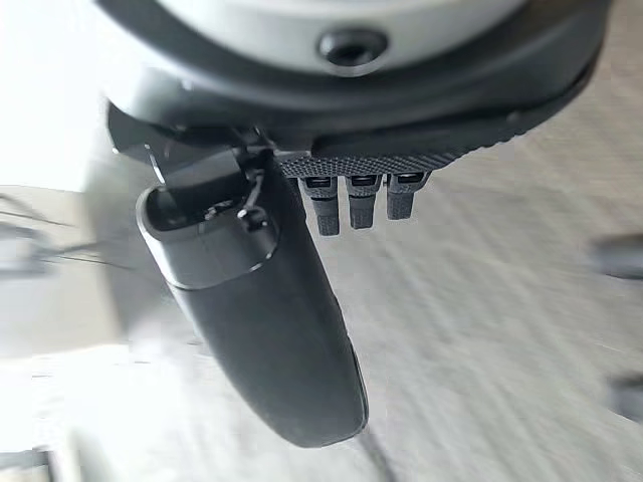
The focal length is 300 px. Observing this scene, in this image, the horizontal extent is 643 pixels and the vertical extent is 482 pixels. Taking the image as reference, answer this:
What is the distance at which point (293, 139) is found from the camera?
0.060m

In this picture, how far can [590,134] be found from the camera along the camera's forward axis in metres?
0.490

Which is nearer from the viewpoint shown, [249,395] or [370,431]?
[249,395]

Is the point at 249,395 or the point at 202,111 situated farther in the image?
the point at 249,395

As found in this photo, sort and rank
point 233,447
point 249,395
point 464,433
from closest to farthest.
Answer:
1. point 249,395
2. point 464,433
3. point 233,447

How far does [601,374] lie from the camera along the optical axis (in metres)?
0.479

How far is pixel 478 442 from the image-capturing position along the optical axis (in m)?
0.589

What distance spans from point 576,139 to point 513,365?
0.407 metres

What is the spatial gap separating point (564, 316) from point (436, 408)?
305mm

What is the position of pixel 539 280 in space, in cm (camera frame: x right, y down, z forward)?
(38.3, 5.1, 53.2)

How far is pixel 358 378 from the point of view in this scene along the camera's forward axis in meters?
0.088

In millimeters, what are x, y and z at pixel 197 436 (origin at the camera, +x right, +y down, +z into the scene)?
(-510, 758, 1238)

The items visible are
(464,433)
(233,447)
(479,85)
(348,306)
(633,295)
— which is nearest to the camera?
(479,85)

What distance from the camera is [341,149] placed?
0.211 ft

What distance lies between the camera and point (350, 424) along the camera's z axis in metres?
0.088

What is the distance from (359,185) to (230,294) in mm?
104

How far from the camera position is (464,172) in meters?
0.609

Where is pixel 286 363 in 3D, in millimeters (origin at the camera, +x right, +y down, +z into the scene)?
(-9, 27, 74)

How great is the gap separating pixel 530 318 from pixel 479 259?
5.24 inches

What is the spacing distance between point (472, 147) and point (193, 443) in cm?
155.2

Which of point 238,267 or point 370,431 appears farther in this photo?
point 370,431

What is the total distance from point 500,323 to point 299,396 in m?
0.605

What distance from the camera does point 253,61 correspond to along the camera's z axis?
4.6 centimetres
